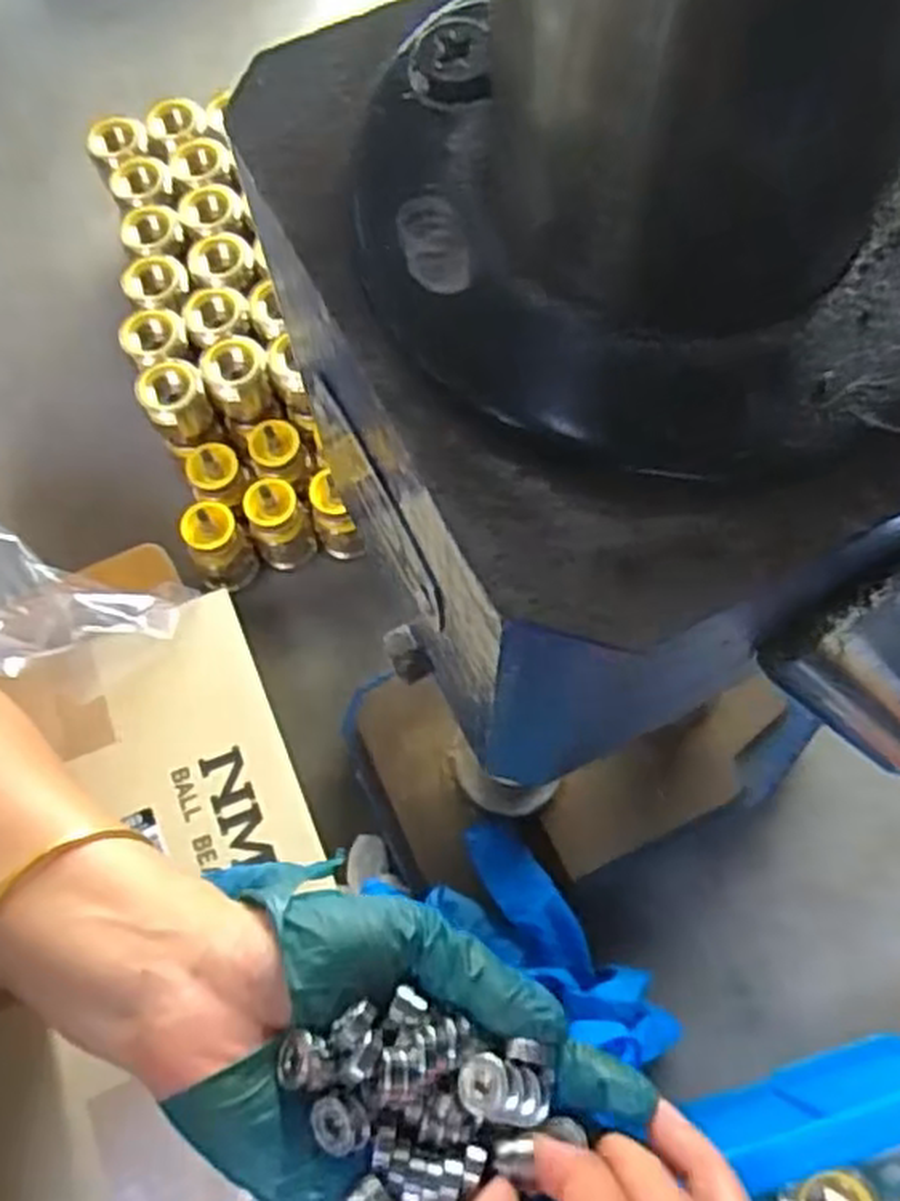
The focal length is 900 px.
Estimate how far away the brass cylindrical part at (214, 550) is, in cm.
45.4
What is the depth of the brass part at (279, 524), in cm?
45.8
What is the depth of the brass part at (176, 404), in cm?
44.3
